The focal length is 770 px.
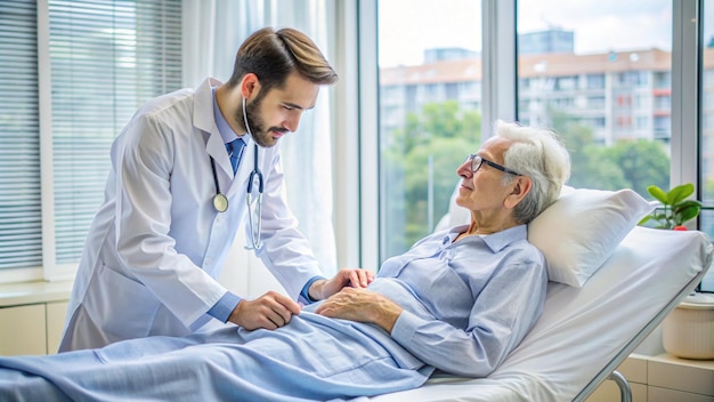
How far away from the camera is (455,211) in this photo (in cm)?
265

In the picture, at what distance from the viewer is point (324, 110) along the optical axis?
346 cm

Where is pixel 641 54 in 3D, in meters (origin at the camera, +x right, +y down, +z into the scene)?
(1.03, -0.53, 2.78)

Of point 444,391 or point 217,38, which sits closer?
point 444,391

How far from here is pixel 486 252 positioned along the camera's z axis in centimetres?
206

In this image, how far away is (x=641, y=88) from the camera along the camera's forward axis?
278 centimetres

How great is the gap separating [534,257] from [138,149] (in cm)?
104

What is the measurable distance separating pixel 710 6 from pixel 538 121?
767 millimetres

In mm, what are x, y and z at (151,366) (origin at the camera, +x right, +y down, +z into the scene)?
(-413, 331, 1536)

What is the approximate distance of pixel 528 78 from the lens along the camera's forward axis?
3.12m

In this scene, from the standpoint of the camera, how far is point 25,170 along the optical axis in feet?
10.5

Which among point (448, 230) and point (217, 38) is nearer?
point (448, 230)

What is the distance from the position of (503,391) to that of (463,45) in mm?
2018

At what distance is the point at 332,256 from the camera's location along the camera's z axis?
3.45 meters

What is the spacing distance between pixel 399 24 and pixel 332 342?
2163 mm

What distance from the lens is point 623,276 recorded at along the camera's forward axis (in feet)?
6.48

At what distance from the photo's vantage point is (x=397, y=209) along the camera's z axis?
12.2 ft

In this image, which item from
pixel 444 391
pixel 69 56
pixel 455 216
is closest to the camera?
pixel 444 391

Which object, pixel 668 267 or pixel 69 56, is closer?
pixel 668 267

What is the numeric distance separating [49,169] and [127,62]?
22.7 inches

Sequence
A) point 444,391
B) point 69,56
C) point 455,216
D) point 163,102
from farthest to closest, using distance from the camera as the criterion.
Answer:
point 69,56 → point 455,216 → point 163,102 → point 444,391

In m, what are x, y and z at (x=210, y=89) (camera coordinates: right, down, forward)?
(-0.40, -0.31, 2.10)

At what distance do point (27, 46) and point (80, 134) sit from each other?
0.41m
